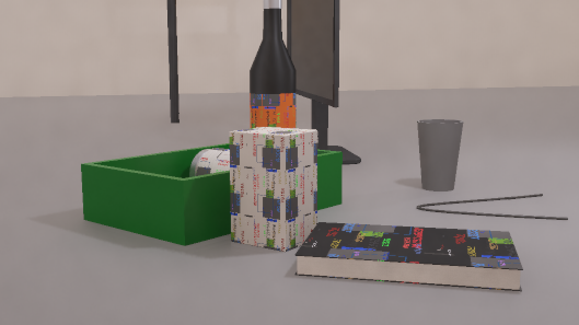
(1) Along the viewing direction, how far away is the cup @ (439, 152)? Report lengths in inches.
Solution: The camera is 43.2 inches from the cup @ (439, 152).
(2) Next, the distance between the cup @ (439, 152) and the book @ (412, 255). Report lengths in inches.
Solution: Roughly 17.3 inches.
(3) When you look at this picture and think about how far things are from the camera, which would you say is nearer, the book @ (412, 255) or the spot at pixel (327, 159)?
Solution: The book @ (412, 255) is closer to the camera.
(4) the depth at the box @ (273, 186)? Report lengths in inches.
Solution: Roughly 30.2 inches.
(5) In terms of distance from the camera, does the spot at pixel (279, 99) exceed the spot at pixel (410, 254)?
Solution: Yes.
(6) Give me the depth of the spot at pixel (505, 189). Report lengths in inches.
Solution: Around 44.3 inches.
(7) is the camera less than 60 inches away from the spot at pixel (194, 157)
Solution: Yes.
